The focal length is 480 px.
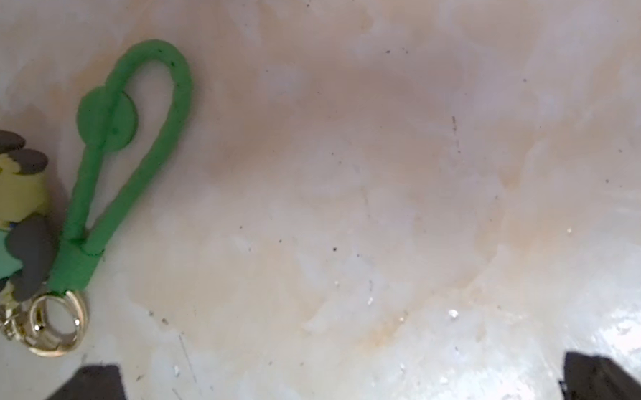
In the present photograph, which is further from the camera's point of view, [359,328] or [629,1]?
[359,328]

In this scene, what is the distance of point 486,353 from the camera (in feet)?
0.528

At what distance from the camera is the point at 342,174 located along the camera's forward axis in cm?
16.2

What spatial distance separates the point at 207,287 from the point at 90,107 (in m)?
0.073

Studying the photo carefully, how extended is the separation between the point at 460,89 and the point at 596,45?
0.042 metres

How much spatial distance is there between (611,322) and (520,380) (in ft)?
0.108

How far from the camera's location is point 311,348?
174mm

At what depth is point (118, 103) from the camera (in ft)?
0.565

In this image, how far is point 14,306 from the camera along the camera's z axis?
18.4 centimetres

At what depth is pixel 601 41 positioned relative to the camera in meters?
0.137

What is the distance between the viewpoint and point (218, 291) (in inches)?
7.03

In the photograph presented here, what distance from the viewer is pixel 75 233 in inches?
7.09

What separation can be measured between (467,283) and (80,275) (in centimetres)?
13.5

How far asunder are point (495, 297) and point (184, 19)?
13.6 cm

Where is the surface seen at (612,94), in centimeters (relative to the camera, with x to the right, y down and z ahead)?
(8.9, -3.0, 13.9)

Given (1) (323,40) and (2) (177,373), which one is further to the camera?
(2) (177,373)

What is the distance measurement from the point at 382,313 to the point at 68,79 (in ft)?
0.453

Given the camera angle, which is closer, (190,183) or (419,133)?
(419,133)

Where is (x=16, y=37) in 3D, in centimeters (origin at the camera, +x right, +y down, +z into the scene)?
(-11.5, -5.8, 18.1)

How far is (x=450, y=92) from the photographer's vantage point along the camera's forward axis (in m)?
0.150

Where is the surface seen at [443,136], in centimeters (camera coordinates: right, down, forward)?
(4.0, -2.0, 15.3)
